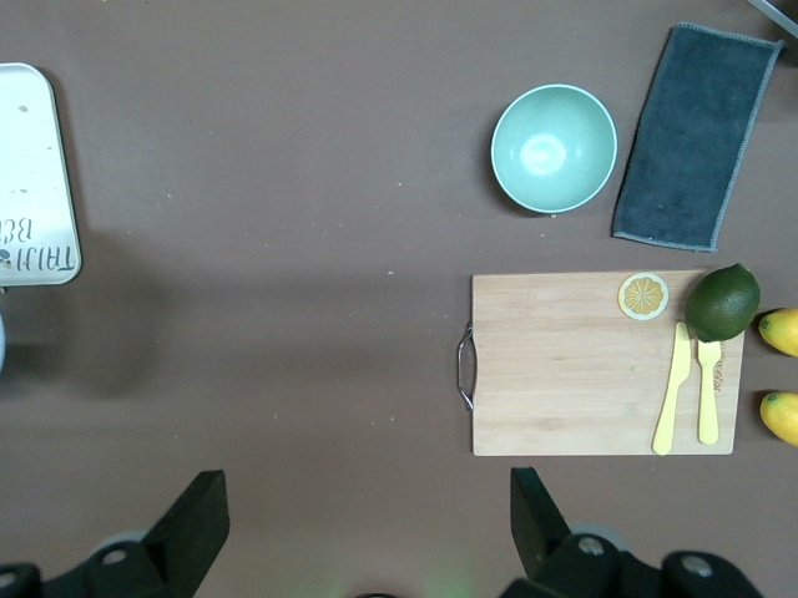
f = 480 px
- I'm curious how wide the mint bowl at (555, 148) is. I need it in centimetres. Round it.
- Probably around 14 centimetres.
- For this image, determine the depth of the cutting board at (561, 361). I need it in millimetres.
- I'd estimate 602 millimetres.
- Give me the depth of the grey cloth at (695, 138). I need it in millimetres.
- Roughly 549 millimetres.
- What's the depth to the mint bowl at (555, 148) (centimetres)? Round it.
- 56 centimetres or so.
